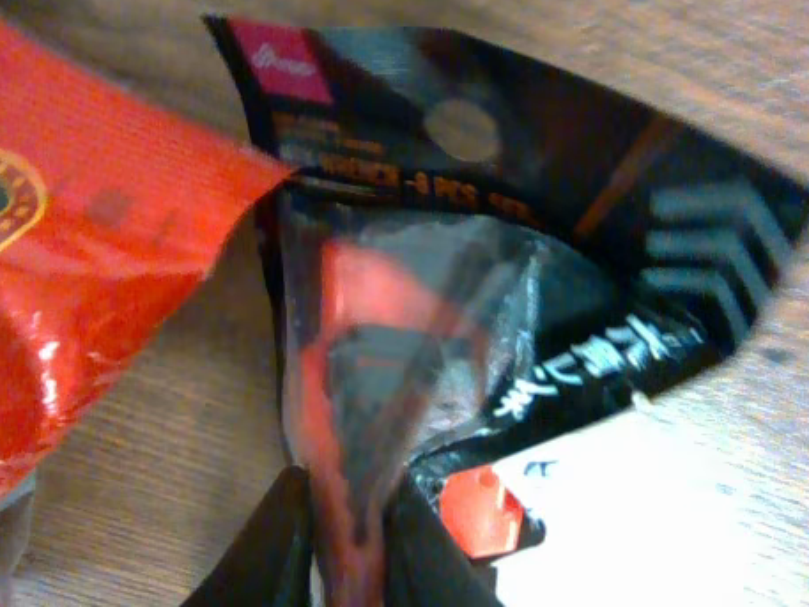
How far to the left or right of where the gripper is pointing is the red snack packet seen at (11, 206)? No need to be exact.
left: 4 centimetres
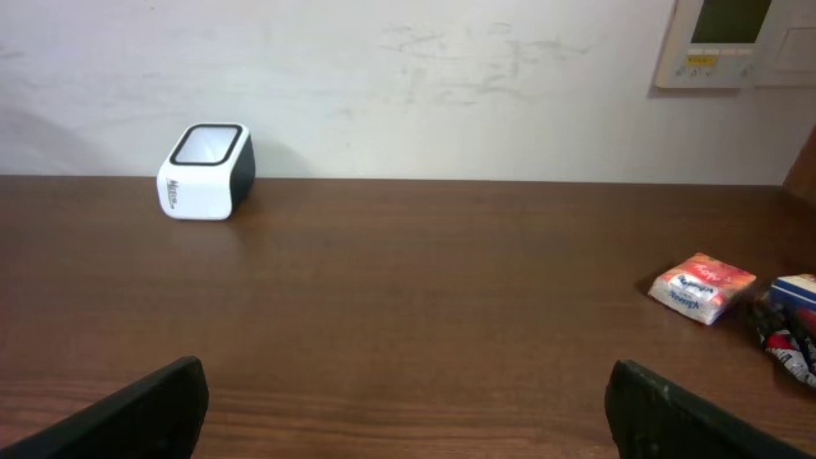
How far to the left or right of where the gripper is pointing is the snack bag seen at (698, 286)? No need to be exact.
right: 26 centimetres
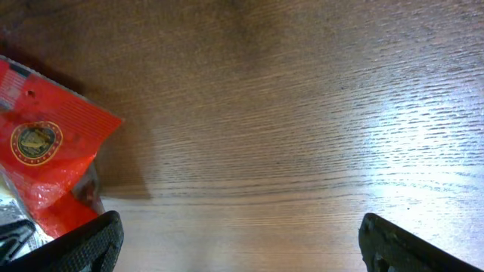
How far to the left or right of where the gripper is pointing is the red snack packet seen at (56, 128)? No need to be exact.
left: 11 centimetres
